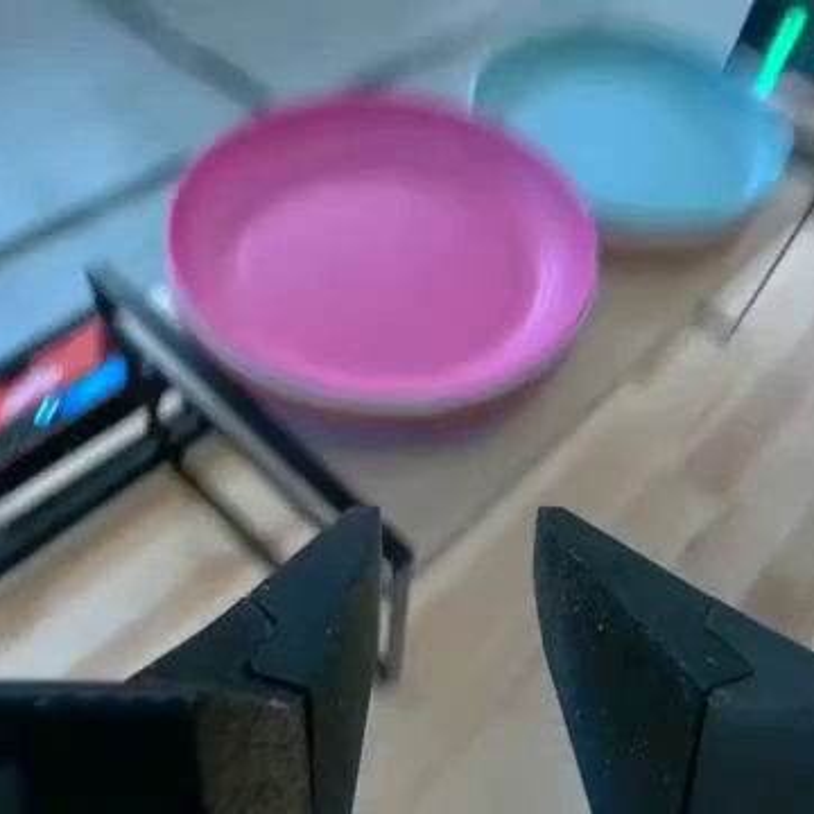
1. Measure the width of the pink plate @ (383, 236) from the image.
18.9 cm
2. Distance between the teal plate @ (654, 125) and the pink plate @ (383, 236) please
20.9 cm
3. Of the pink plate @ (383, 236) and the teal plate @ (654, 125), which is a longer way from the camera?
The teal plate
